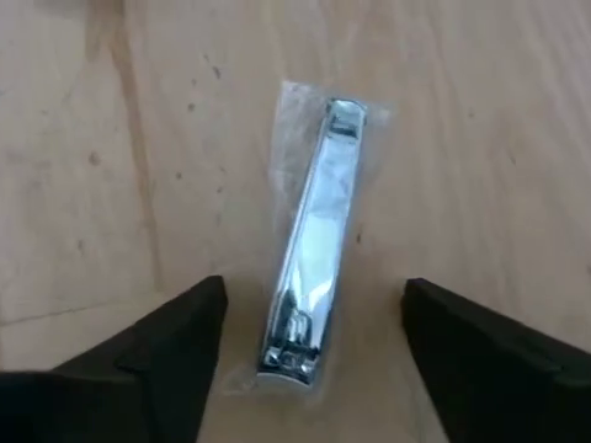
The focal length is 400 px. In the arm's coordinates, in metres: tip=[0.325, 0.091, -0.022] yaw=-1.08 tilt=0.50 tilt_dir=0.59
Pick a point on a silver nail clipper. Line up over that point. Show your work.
Silver nail clipper: at (298, 320)
Spot straight below the gripper: (310, 291)
Offset right in the picture ≈ -0.004 m
Offset up in the picture ≈ -0.005 m
Picture right, in the arm's axes = (cos(yaw), sin(yaw)) = (cos(-1.08), sin(-1.08)) = (0.471, -0.882)
Picture up, in the arm's axes = (-sin(yaw), cos(yaw)) = (0.882, 0.471)
Move = offset right × picture right + offset up × picture up = -0.004 × (0.471, -0.882) + (-0.005) × (0.882, 0.471) = (-0.006, 0.001) m
New position = tip + move = (0.325, 0.091) + (-0.006, 0.001) = (0.319, 0.092) m
Distance to move = √((-0.006)² + 0.001²) = 0.006 m
Already lined up (within 0.02 m)? 0.006 < 0.02, so yes
